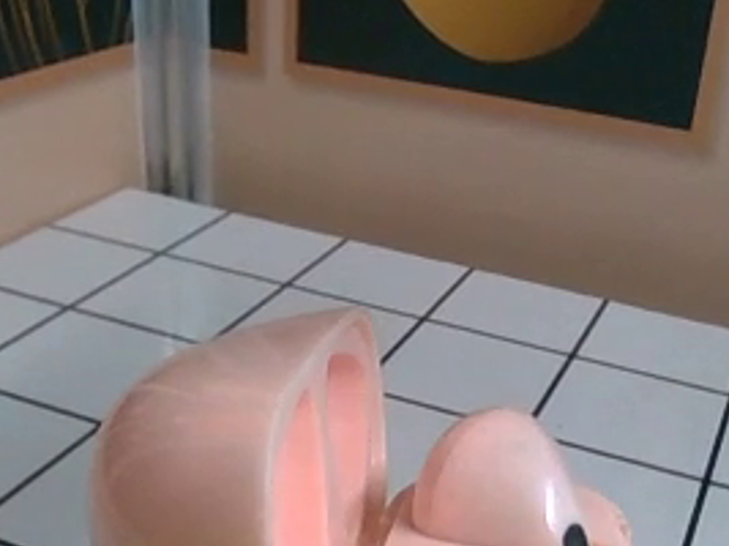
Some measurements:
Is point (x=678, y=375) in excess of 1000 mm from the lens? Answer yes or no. no
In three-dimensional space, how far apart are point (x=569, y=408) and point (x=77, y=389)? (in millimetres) 274 mm
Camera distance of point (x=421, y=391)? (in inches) 24.3 in
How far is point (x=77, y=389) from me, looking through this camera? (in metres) 0.604 m
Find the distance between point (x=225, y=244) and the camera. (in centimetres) 80.0 cm
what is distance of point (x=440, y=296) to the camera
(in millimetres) 735 mm
